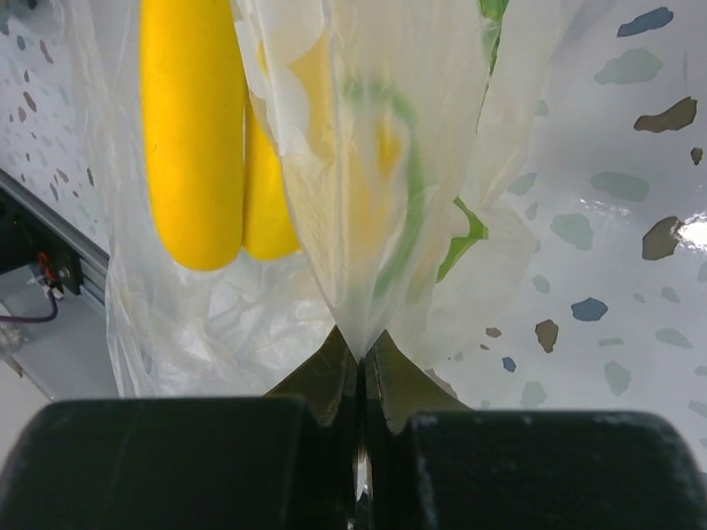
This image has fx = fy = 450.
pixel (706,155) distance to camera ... 157mm
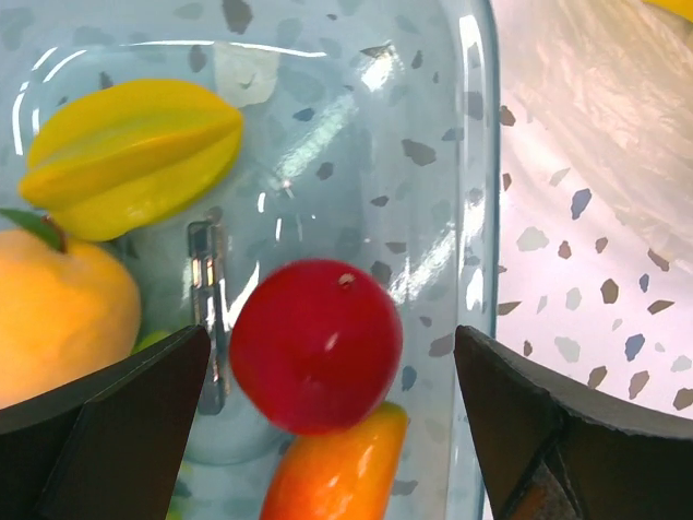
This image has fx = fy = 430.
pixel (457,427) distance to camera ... 266mm
